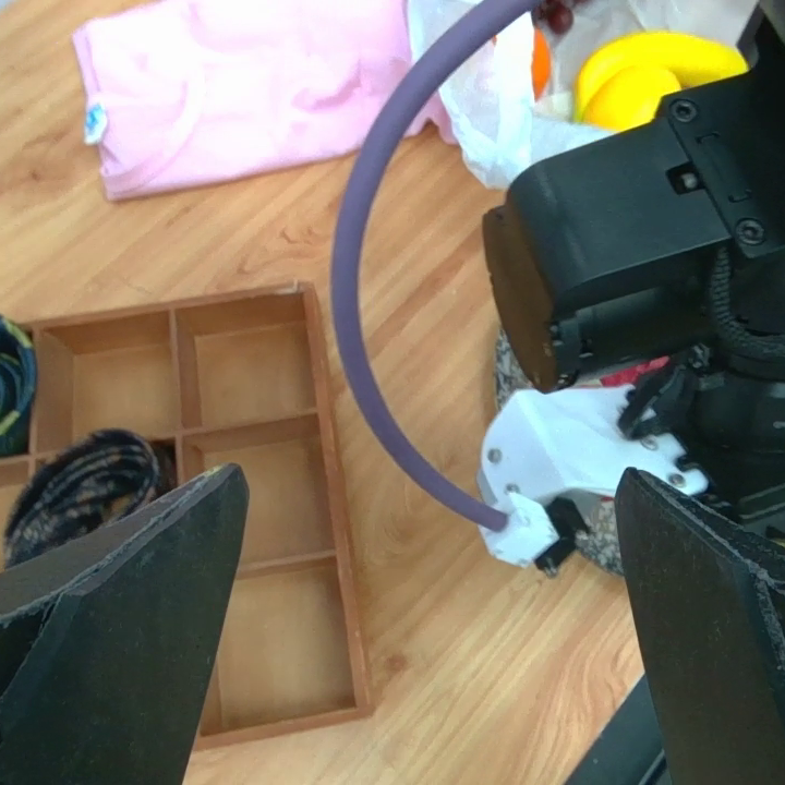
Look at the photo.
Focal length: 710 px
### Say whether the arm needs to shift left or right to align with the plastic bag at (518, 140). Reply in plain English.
Relative to my fingers, the plastic bag is on my right.

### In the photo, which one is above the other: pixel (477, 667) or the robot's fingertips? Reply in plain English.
In the photo, the robot's fingertips are above pixel (477, 667).

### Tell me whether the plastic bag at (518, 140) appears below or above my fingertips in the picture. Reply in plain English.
In the picture, the plastic bag at (518, 140) is above the fingertips.

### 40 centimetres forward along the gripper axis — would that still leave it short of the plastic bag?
No.

